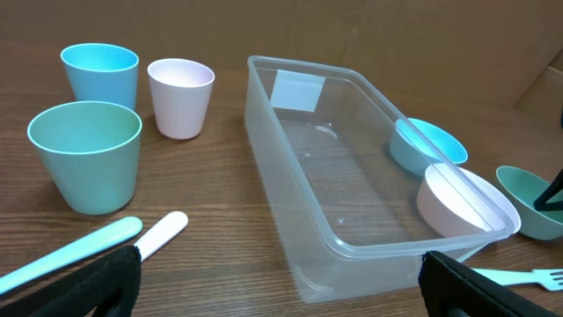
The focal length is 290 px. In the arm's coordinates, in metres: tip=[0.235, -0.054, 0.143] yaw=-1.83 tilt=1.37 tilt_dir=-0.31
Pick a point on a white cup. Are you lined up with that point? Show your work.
White cup: at (182, 78)
Spot straight below the gripper: below the picture
Gap right in the picture ≈ -0.111 m
Gap up in the picture ≈ 0.304 m
Picture right, in the arm's axes = (cos(yaw), sin(yaw)) = (cos(-1.83), sin(-1.83)) = (-0.256, -0.967)
Picture up, in the arm's axes = (-sin(yaw), cos(yaw)) = (0.967, -0.256)
Move = gap right × picture right + gap up × picture up = -0.111 × (-0.256, -0.967) + 0.304 × (0.967, -0.256) = (0.322, 0.030) m
Target = tip + move = (0.235, -0.054) + (0.322, 0.030) = (0.557, -0.024) m
Length of the move = √(0.322² + 0.030²) = 0.323 m
Lined up (within 0.02 m)? 0.323 ≥ 0.02, so no
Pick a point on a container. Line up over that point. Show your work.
Container: at (356, 234)
Spot straight below the gripper: below the picture
Gap right in the picture ≈ 0.129 m
Gap up in the picture ≈ 0.150 m
Picture right, in the arm's axes = (cos(yaw), sin(yaw)) = (cos(-1.83), sin(-1.83)) = (-0.256, -0.967)
Picture up, in the arm's axes = (-sin(yaw), cos(yaw)) = (0.967, -0.256)
Move = gap right × picture right + gap up × picture up = 0.129 × (-0.256, -0.967) + 0.150 × (0.967, -0.256) = (0.112, -0.163) m
Target = tip + move = (0.235, -0.054) + (0.112, -0.163) = (0.347, -0.217) m
Length of the move = √(0.112² + (-0.163)²) = 0.198 m
Lined up before the move (within 0.02 m)? 0.198 ≥ 0.02, so no
